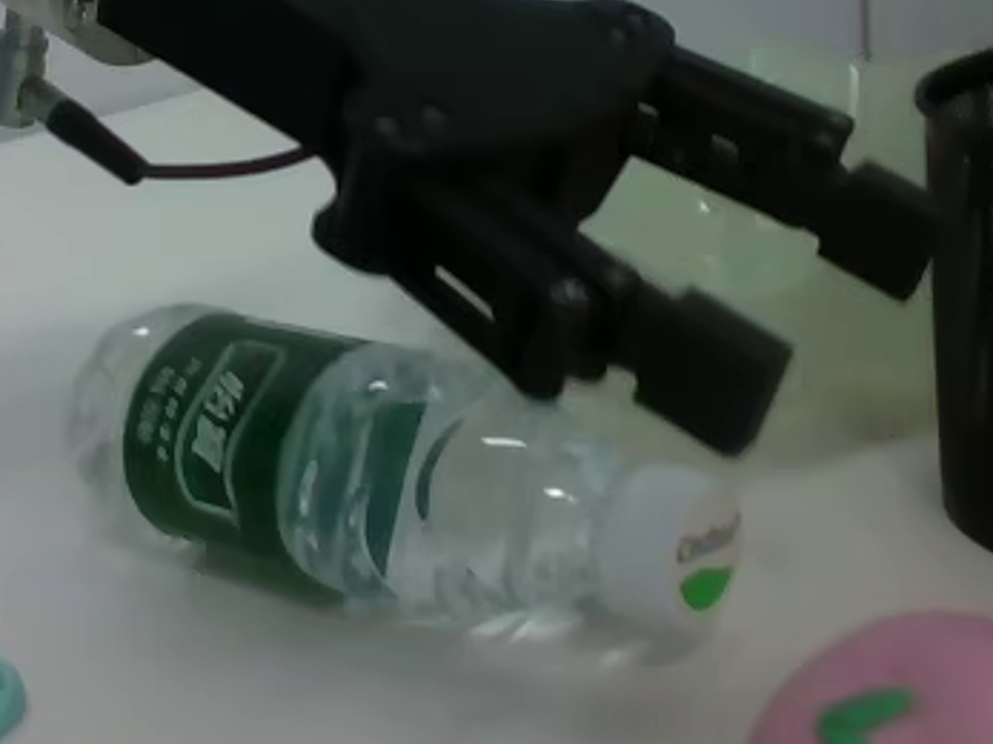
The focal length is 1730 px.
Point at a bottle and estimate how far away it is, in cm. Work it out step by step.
Pixel: (382, 479)
Endpoints: (377, 612), (428, 356)
Apparent span = √((428 - 377)² + (612 - 356)²) = 261 px
Physical span ≈ 5.9 cm
Depth = focal length × physical span / apparent span = 1730 × 5.9 / 261 = 39.1 cm
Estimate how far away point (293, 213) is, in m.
0.70
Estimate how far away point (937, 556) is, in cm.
39.9
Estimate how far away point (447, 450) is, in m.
0.37
